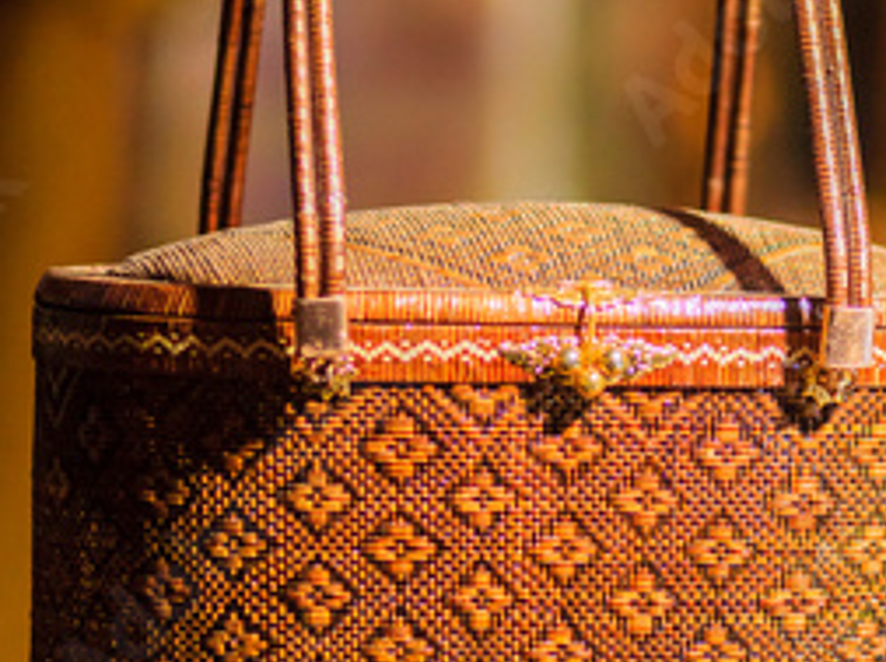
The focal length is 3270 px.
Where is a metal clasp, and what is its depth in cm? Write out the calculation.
Pixel: (590, 352)
Opposite edges: (502, 352), (674, 348)
Apparent size = √((674 - 502)² + (352 - 348)²) = 172 px
Physical size ≈ 3.4 cm
Distance from the camera = focal length · physical size / apparent size = 3270 · 3.4 / 172 = 64.6 cm
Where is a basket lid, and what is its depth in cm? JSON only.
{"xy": [534, 253], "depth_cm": 66.5}
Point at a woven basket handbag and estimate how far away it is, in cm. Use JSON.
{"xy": [527, 530], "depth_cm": 65.2}
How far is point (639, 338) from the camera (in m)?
0.652
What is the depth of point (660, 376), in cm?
65.2
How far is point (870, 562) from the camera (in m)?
0.663
